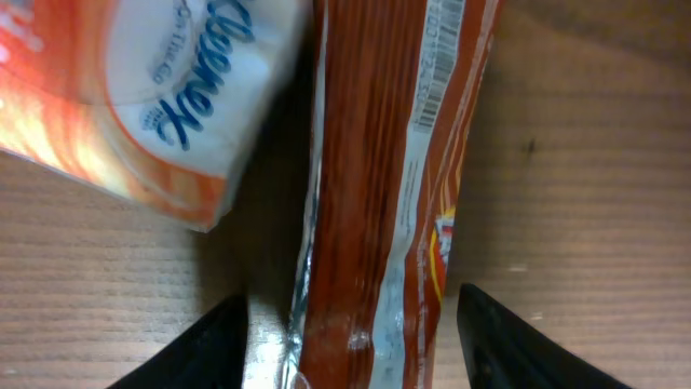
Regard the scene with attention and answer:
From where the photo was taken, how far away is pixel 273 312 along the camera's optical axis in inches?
3.95

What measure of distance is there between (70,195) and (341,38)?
0.080m

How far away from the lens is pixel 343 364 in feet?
0.249

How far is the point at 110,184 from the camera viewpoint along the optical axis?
0.060 metres

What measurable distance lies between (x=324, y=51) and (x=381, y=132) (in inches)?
0.76

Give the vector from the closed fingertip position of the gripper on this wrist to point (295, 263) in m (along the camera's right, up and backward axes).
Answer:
(-0.013, 0.015, -0.004)

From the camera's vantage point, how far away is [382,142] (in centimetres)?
7.2

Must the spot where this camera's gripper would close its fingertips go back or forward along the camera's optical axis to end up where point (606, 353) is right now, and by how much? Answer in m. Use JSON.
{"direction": "forward", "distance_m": 0.019}

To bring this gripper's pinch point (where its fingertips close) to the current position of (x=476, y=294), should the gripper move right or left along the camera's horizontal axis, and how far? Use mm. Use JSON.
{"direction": "right", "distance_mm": 33}

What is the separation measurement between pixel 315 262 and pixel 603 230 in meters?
0.092

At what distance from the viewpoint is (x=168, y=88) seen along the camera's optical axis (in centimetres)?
5.9

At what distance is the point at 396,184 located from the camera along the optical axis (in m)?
0.074

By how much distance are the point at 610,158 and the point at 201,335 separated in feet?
0.392

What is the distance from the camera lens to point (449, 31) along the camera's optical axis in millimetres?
72

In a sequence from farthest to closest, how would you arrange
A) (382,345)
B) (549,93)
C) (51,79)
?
1. (549,93)
2. (382,345)
3. (51,79)

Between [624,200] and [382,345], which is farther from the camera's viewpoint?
[624,200]

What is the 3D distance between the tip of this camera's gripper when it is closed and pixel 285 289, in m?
0.018

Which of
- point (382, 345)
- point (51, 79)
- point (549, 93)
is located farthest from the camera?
point (549, 93)

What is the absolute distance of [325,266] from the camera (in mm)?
73

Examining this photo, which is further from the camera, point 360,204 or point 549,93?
point 549,93

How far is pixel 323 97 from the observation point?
0.069 meters

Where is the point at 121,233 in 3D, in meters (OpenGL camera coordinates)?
(-0.059, -0.011, -0.093)

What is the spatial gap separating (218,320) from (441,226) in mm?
54

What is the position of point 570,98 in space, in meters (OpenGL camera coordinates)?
(0.065, 0.027, -0.099)

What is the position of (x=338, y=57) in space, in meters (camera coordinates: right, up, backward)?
(-0.001, 0.026, -0.068)

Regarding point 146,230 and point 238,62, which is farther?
point 146,230

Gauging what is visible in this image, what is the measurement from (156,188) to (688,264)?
0.154 m
